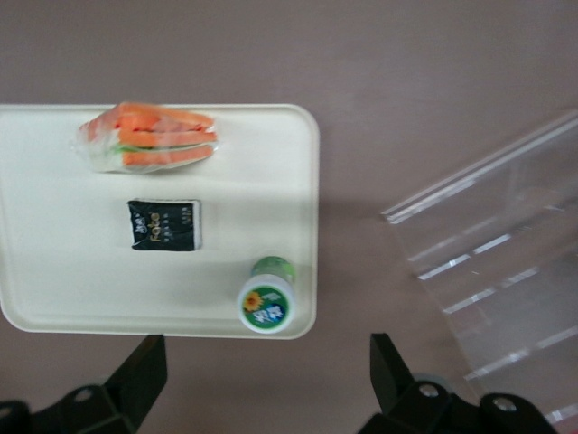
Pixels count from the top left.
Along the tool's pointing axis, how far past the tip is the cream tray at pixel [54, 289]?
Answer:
Approx. 25.9 cm.
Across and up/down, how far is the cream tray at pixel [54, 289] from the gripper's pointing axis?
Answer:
Left by 28.4 cm and down by 6.9 cm.
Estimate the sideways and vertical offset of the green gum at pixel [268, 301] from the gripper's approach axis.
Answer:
Left by 1.4 cm and down by 4.7 cm.
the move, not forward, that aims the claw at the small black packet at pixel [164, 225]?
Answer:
Left by 12.8 cm and up by 1.7 cm.
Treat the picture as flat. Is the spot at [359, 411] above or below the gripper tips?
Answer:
Below.
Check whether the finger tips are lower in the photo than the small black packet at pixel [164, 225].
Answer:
Yes.
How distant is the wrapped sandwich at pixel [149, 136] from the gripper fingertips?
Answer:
Approx. 22.1 cm.
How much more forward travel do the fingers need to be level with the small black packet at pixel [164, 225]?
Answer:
Approx. 21.8 cm.
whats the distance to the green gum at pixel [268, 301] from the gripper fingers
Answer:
Approx. 17.2 cm.
